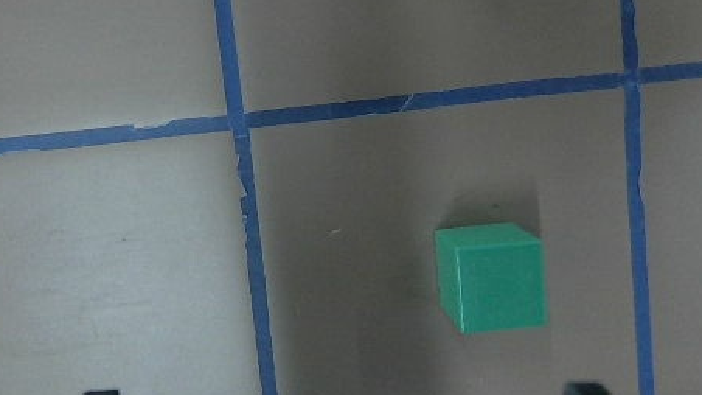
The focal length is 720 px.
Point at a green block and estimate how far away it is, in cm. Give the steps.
Location: (491, 274)
Opposite edges: (487, 226), (495, 330)
Apparent size = √((495 - 487)² + (330 - 226)²) = 104 px
True size ≈ 6.0 cm
Depth = focal length × true size / apparent size = 720 × 6.0 / 104 = 41.5 cm
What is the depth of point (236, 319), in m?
0.45
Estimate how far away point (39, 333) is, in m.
0.44
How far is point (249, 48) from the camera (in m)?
0.43
